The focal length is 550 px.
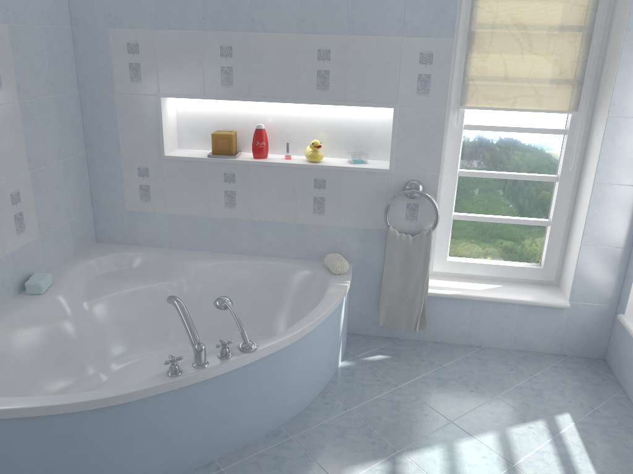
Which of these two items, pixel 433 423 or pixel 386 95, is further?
pixel 386 95

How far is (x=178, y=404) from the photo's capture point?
2.07 meters

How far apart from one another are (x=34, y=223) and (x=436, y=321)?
7.23ft

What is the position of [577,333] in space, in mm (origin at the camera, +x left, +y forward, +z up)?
(-1452, 3047, -538)

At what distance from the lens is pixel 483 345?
3157mm

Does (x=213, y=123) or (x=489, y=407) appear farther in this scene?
(x=213, y=123)

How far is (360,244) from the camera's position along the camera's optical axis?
10.0 feet

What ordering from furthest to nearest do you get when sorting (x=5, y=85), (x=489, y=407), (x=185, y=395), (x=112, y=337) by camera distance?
(x=112, y=337) > (x=489, y=407) > (x=5, y=85) > (x=185, y=395)

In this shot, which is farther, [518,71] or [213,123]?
[213,123]

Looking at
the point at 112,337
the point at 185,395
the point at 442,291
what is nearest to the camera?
the point at 185,395

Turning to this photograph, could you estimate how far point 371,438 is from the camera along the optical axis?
2411mm

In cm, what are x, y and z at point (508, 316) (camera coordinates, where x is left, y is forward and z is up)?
(-108, 308, -45)

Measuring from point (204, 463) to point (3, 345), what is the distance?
102 cm

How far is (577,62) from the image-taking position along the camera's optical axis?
108 inches

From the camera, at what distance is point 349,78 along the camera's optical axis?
277cm

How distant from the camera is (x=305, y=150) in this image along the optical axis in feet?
10.2

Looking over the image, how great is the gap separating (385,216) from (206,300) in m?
1.09

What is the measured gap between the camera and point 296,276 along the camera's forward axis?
3.07m

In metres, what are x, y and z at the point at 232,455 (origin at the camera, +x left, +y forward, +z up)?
(0.35, 2.29, -0.91)

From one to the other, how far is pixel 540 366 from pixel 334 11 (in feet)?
7.08

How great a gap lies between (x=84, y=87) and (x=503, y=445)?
2773 millimetres

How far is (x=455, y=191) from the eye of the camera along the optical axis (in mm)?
3080

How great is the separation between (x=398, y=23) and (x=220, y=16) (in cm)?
89
